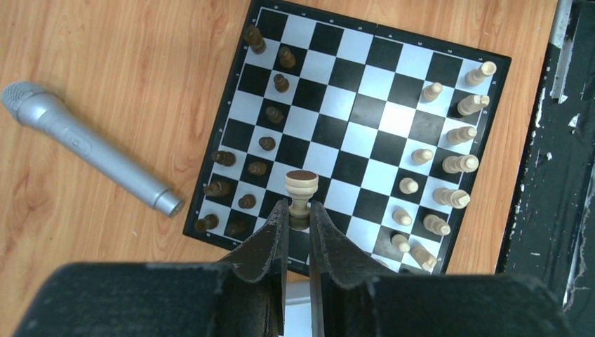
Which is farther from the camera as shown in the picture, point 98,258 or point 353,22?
point 98,258

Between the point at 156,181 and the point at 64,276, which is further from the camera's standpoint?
the point at 156,181

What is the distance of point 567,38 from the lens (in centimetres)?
31.8

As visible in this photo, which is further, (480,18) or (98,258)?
(98,258)

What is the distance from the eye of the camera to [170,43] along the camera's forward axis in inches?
14.16

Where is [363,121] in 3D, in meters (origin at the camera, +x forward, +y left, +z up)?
(0.321, -0.063, 0.053)

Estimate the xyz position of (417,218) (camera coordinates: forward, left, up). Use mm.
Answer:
(315, -119, -49)

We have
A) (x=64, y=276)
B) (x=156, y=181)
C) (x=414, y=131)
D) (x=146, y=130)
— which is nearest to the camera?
(x=64, y=276)

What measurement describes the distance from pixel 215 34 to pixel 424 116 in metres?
0.255

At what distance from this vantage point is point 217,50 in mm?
354

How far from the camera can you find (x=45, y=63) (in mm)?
375

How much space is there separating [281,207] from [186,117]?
0.272m

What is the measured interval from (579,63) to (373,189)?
254mm

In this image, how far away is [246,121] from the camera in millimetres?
333

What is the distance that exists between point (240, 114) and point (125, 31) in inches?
7.27

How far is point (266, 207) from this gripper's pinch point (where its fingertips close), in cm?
18.6

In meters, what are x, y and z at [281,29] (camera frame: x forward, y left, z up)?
(0.331, 0.023, 0.156)

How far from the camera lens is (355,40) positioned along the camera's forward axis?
0.323 metres

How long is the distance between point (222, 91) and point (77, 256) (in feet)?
0.887

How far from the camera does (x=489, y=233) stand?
324 mm

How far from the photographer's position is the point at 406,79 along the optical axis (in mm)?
317

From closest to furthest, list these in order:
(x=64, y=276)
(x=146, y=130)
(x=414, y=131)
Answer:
(x=64, y=276)
(x=414, y=131)
(x=146, y=130)

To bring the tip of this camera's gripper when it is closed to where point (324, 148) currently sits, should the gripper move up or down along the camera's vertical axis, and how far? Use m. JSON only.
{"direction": "up", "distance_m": 0.042}

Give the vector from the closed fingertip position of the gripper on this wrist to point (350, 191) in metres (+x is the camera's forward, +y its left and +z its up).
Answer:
(0.172, -0.052, -0.003)

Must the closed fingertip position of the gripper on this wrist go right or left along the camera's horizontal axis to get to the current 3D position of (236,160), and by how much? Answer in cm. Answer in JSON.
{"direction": "left", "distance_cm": 7.2}

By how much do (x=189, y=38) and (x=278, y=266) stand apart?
0.360 meters

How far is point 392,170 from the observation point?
0.317m
